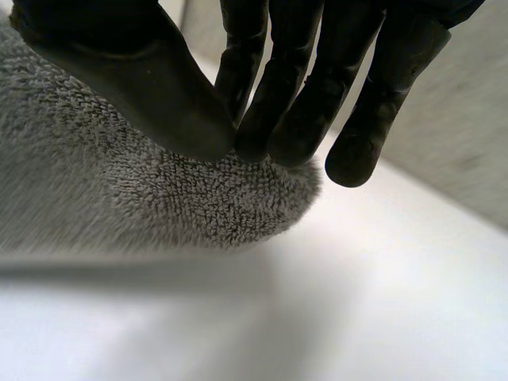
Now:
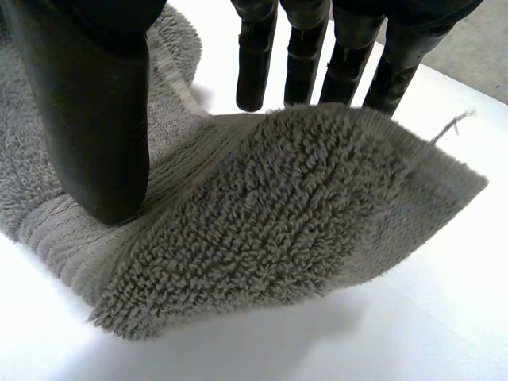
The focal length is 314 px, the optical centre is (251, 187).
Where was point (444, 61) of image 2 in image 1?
[505, 219]
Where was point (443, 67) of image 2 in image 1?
[504, 226]
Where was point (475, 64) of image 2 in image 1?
out of view
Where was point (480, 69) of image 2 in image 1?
out of view
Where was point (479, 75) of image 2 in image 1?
out of view
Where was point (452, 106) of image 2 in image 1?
out of view
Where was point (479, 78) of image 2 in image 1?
out of view
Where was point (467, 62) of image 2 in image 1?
out of view
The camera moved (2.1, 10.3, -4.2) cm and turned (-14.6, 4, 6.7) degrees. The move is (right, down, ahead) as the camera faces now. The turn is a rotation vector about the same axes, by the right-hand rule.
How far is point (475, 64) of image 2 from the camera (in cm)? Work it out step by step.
Same point in image 1: out of view, so can't triangulate
Depth ~ 53.7 cm
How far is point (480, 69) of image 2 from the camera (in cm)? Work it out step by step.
Same point in image 1: out of view, so can't triangulate
Depth ~ 53.5 cm
